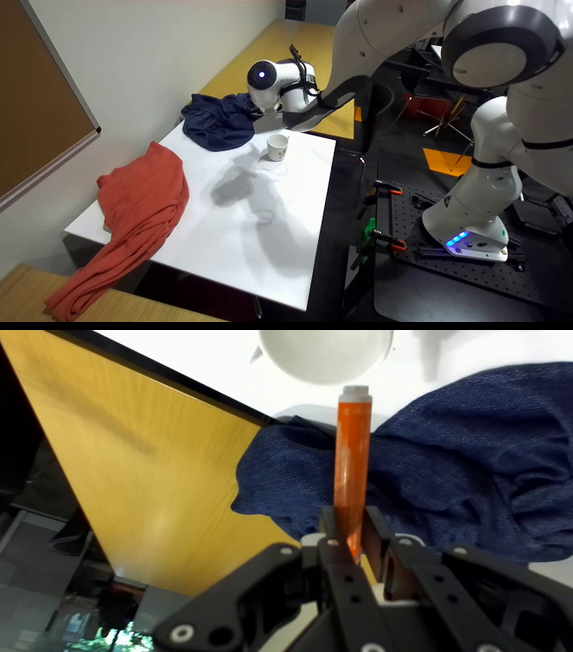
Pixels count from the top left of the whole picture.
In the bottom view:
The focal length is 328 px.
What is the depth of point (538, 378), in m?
0.290
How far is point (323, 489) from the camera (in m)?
0.390
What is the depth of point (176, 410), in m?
0.478
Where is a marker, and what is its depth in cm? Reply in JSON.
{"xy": [353, 455], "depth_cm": 15.1}
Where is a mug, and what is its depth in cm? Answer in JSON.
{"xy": [326, 355], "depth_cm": 26.1}
